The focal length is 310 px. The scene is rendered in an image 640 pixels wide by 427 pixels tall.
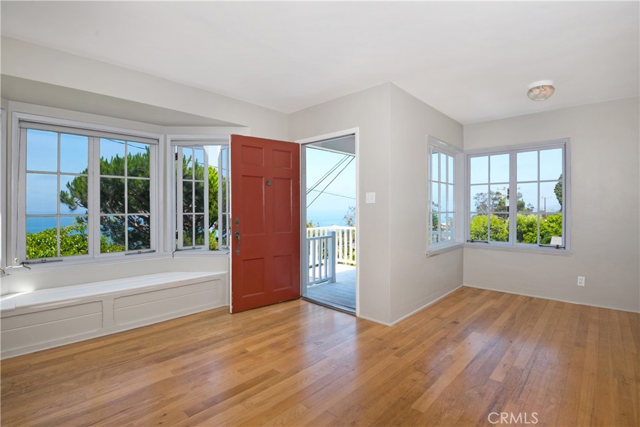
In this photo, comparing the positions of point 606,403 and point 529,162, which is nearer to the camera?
point 606,403

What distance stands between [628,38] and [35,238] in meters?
5.63

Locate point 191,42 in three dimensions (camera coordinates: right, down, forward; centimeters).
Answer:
(-106, -140, 257)

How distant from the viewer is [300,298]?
4.31m

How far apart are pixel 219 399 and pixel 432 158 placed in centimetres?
365

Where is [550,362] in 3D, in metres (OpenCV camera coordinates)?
(1.87, 1.21, 2.54)

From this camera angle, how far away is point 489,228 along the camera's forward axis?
4840 mm

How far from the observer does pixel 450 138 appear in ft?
15.0

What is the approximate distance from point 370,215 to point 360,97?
4.43ft

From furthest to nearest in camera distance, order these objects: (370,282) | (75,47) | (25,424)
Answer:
(370,282)
(75,47)
(25,424)

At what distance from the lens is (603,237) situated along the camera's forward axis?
12.7 feet

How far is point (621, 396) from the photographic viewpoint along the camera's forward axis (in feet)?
6.82

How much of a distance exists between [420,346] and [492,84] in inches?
111

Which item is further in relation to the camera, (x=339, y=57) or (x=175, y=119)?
(x=175, y=119)

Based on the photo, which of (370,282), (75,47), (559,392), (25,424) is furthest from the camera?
(370,282)

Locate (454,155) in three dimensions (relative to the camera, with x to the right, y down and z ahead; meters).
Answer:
(2.12, -0.90, 4.91)

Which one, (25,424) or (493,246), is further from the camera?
(493,246)

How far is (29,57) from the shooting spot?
8.29 ft

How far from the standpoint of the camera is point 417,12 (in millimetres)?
2146

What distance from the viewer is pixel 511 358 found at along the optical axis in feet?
8.55

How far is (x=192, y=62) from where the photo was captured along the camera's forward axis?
2900mm

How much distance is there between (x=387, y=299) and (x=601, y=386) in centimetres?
174

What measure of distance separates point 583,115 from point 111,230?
601 centimetres
